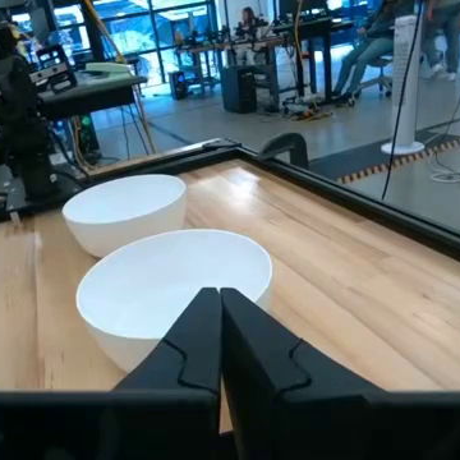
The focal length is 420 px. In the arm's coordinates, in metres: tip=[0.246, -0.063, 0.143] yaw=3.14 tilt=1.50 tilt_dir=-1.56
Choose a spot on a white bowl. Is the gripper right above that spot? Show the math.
White bowl: pixel (141, 285)
Spot straight below the gripper: below the picture
Error right in the picture ≈ -0.074 m
Error up in the picture ≈ 0.239 m
Picture right, in the arm's axes = (cos(yaw), sin(yaw)) = (cos(3.14), sin(3.14)) = (-1.000, 0.002)
Picture up, in the arm's axes = (-sin(yaw), cos(yaw)) = (-0.002, -1.000)
Move = error right · picture right + error up · picture up = -0.074 · (-1.000, 0.002) + 0.239 · (-0.002, -1.000) = (0.074, -0.239) m
New position = tip + move = (0.246, -0.063) + (0.074, -0.239) = (0.320, -0.302) m
Length of the move = √(0.074² + (-0.239)²) = 0.250 m
Lined up (within 0.02 m)? 0.250 ≥ 0.02, so no
